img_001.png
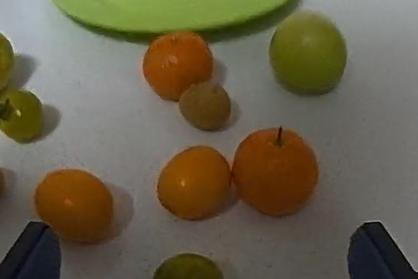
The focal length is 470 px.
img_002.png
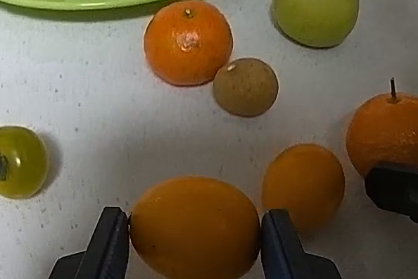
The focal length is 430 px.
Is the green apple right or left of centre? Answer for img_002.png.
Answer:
right
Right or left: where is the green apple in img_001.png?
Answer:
right
